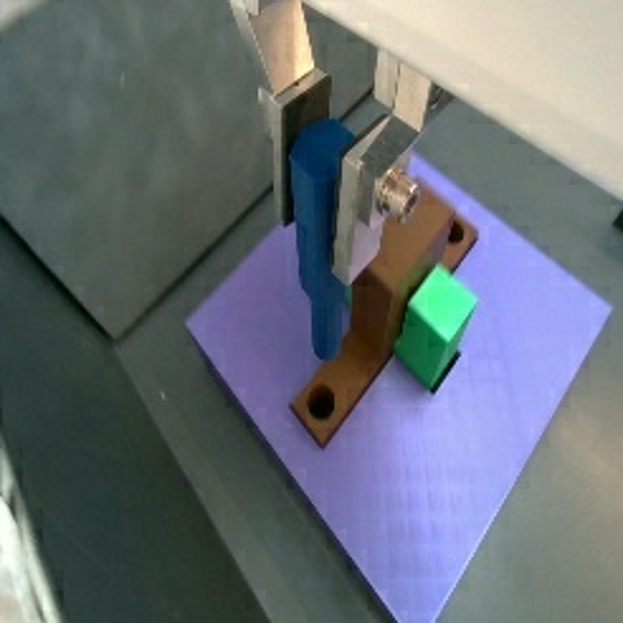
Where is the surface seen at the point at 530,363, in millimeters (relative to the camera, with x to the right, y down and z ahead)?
(155, 28, 284)

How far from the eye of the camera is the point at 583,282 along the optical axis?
36.7 cm

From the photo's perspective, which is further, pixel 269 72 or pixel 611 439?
pixel 611 439

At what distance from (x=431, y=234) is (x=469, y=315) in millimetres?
46

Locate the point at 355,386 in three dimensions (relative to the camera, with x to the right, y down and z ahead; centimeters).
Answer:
(3.1, 3.9, 27.6)

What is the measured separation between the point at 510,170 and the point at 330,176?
14.51 inches

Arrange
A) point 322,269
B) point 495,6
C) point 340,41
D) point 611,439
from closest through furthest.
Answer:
point 495,6
point 322,269
point 611,439
point 340,41

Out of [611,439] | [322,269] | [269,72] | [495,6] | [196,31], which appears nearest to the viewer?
[495,6]

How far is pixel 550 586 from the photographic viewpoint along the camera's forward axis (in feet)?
0.910

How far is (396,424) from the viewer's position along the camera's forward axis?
0.898 ft

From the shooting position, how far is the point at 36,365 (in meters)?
0.251

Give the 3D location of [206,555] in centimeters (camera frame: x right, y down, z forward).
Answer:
(-7.3, 12.8, 27.3)

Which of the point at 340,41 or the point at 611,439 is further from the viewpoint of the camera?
the point at 340,41

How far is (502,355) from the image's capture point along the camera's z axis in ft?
0.944

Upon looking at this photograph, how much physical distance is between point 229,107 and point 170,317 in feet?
0.557

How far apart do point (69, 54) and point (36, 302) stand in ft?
0.534

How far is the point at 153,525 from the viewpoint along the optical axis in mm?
247

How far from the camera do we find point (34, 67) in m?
0.319

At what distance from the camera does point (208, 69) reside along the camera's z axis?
38.6cm

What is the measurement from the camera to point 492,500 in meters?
0.251

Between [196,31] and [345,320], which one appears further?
[196,31]

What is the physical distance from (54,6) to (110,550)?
1.077 ft

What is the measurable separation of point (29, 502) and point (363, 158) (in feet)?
0.619
